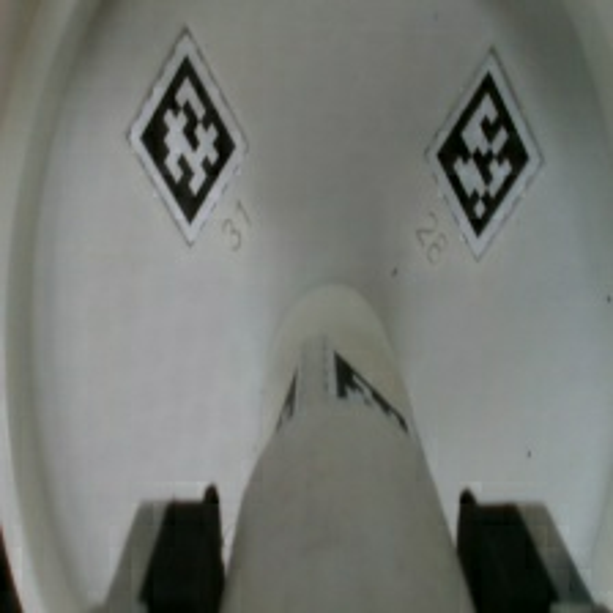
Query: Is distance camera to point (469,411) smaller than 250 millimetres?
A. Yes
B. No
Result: A.
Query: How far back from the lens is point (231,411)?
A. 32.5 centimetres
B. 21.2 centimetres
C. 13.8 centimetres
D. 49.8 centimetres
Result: C.
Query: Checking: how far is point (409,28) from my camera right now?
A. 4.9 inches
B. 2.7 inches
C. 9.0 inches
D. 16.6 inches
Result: A.
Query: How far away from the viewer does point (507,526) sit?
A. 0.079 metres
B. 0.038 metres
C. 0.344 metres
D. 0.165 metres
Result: A.
